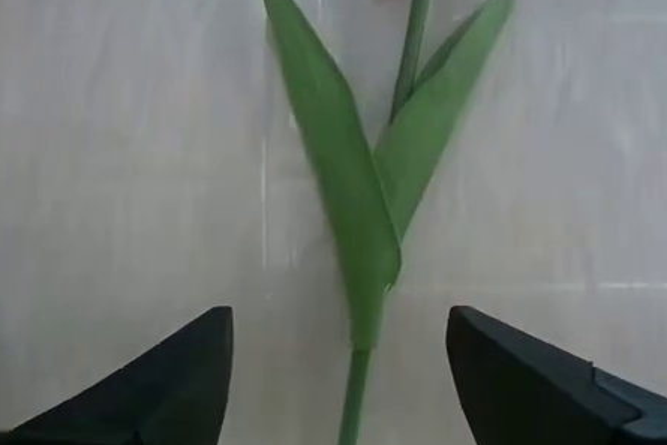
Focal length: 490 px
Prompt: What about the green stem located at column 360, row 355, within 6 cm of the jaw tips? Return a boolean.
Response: True

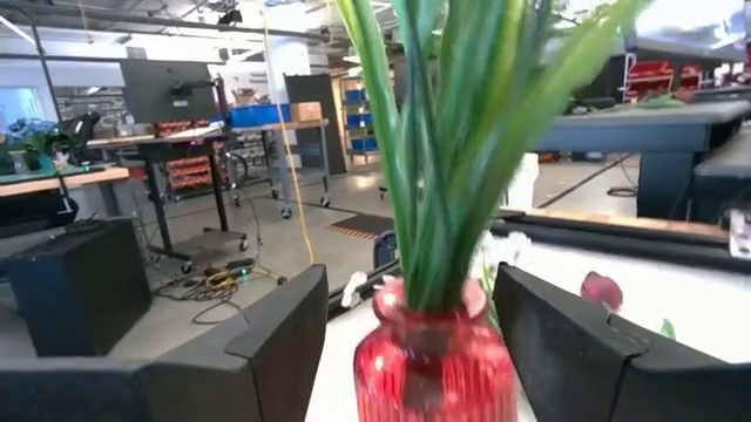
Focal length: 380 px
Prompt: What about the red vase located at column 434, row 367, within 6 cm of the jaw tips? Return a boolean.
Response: True

